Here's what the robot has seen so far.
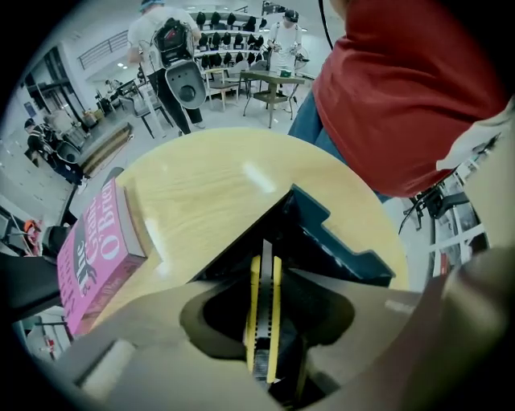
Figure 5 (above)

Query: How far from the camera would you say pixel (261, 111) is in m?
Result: 1.75 m
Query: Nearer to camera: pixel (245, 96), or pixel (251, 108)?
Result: Pixel (251, 108)
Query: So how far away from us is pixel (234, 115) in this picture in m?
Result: 1.69 m
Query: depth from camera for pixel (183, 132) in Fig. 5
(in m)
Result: 1.39 m
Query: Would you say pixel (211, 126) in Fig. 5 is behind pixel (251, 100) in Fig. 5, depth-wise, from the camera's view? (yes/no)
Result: No
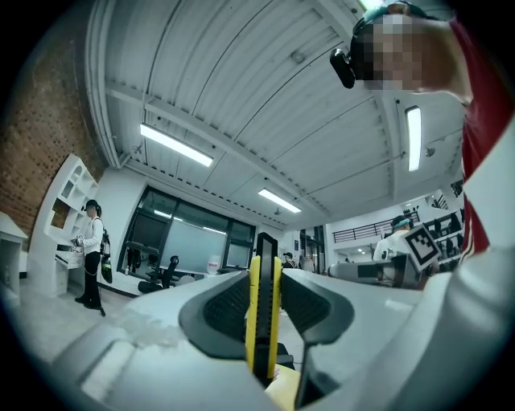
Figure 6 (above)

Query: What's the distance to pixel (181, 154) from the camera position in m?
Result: 1.98 m
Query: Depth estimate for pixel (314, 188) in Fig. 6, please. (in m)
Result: 2.55 m
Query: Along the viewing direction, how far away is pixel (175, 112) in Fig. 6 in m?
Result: 1.15 m
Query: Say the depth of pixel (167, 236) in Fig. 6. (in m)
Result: 2.51 m
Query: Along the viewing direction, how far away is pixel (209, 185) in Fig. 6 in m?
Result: 2.85 m
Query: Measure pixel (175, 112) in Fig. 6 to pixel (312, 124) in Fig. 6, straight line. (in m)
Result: 1.82 m
